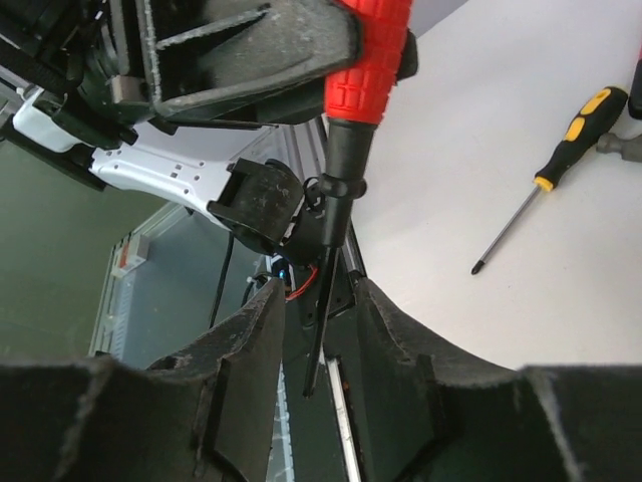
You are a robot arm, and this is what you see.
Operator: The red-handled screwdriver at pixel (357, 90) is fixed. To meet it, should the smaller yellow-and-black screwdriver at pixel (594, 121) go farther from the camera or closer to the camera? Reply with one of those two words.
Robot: Closer
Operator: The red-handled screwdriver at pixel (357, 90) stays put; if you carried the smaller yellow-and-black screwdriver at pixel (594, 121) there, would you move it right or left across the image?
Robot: Left
